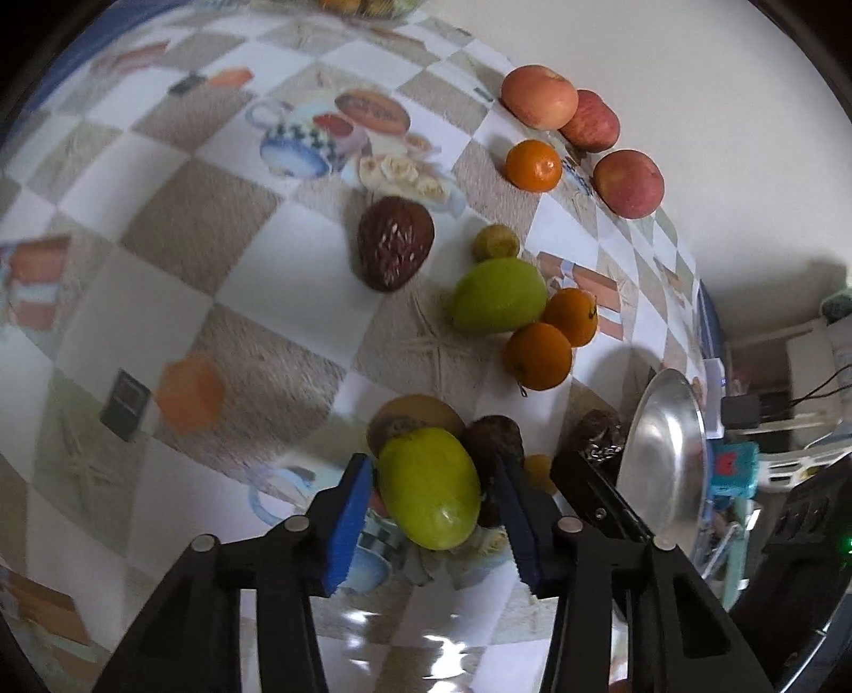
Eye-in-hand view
Q1. If the photo were rotated 90 degrees counterclockwise, would the peach-coloured apple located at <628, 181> appear above or below the dark wrinkled fruit located at <394, 230>? Return JSON.
A1. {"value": "above"}

Q2. Suppose the camera faces due south. Is the dark wrinkled fruit located at <394, 230> on the east or west side of the peach-coloured apple? Return JSON.
A2. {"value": "east"}

Q3. Switching sharp focus from the peach-coloured apple to the dark wrinkled fruit located at <394, 230>, should the focus distance move farther or nearer? Return JSON.
A3. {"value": "nearer"}

Q4. If a robot cleared objects in order of distance from the camera, farthest first, would the green mango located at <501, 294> be cleared before the peach-coloured apple? Return JSON.
A4. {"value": "no"}

